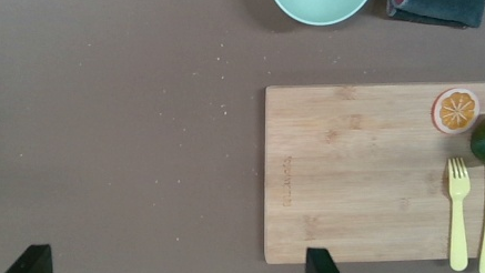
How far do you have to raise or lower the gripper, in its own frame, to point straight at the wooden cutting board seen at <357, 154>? The TCP, moving up or down in the end effector's frame to center on the wooden cutting board seen at <357, 154>, needs to go 0.049 m down.
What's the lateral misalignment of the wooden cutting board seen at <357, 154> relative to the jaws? For the wooden cutting board seen at <357, 154>: 0.196 m right.
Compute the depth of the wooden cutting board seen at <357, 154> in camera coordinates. Close to 0.533 m.
